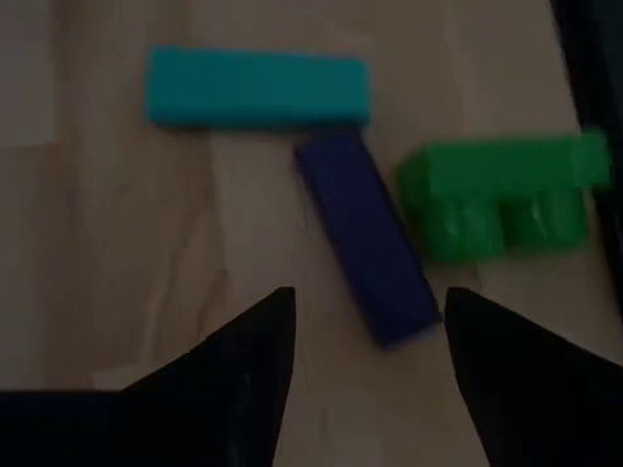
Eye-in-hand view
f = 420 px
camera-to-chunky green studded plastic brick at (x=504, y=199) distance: 5.3 inches
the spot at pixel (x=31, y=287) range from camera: 5.6 inches
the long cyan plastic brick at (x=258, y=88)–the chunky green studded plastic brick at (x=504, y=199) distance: 3.6 inches
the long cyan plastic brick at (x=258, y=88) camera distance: 5.7 inches
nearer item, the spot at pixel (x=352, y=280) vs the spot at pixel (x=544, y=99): The spot at pixel (x=352, y=280)
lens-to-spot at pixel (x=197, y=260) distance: 5.9 inches
